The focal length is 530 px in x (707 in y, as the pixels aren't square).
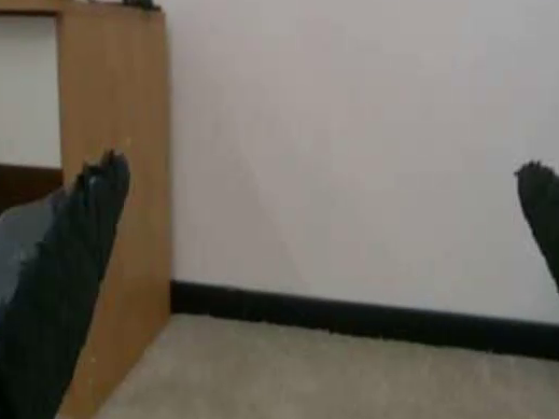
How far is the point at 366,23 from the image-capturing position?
2.962 feet

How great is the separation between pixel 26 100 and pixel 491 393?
0.76m

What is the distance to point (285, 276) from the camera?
39.49 inches

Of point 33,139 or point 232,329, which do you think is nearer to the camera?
point 33,139

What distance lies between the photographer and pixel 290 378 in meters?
0.86

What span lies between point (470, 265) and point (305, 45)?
41.6 centimetres

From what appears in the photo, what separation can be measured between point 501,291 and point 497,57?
307mm

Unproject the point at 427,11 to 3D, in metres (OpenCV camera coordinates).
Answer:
(0.252, -0.254, 0.880)

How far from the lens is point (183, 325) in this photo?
3.301 ft

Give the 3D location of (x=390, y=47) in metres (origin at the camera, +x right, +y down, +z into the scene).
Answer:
(0.193, -0.211, 0.901)

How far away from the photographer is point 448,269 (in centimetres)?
94.0

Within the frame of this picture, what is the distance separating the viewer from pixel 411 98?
907 millimetres

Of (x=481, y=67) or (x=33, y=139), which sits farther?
(x=481, y=67)

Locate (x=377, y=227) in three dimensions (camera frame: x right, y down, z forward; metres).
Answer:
(0.178, 0.025, 0.954)

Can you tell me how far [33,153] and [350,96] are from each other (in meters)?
0.52

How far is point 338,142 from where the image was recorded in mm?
944

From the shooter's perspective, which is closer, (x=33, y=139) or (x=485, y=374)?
(x=33, y=139)

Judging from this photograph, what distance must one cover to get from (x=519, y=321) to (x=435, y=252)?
0.560 ft

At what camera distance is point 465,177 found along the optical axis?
35.81 inches

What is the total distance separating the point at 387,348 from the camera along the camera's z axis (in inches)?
37.19

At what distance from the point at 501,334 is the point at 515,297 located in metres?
0.06
